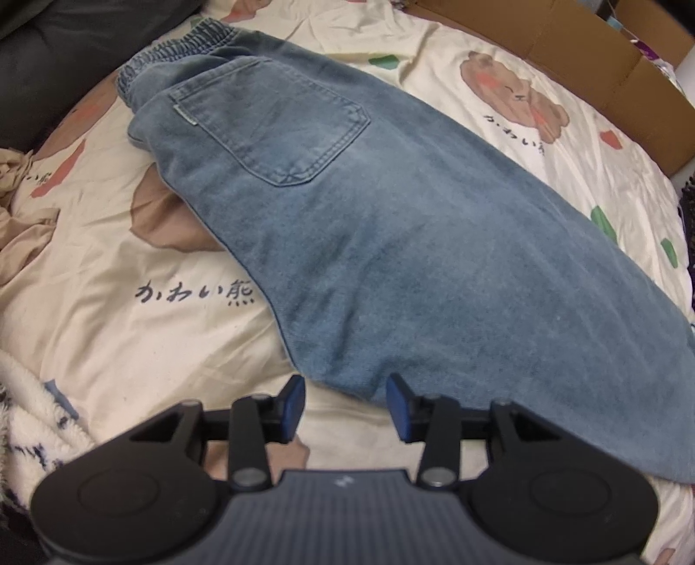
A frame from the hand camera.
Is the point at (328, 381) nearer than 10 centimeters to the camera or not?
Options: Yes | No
No
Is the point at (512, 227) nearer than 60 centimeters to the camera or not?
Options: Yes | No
Yes
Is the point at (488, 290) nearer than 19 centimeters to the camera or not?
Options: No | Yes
No
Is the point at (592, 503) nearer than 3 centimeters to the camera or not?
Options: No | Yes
No
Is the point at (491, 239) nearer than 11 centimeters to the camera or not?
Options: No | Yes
No
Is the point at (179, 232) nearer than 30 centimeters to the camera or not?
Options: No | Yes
Yes
